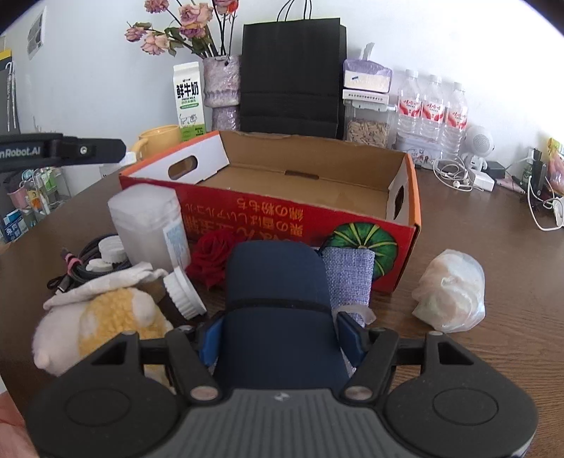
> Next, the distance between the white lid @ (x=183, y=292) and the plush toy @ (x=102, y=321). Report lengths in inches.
About 2.5 in
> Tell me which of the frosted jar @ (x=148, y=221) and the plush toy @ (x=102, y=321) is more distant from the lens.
The frosted jar
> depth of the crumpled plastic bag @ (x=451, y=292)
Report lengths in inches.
About 6.0 in
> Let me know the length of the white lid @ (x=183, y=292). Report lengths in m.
About 0.038 m
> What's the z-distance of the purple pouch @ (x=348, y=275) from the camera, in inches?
About 7.0 in
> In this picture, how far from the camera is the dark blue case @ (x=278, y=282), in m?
About 0.139 m
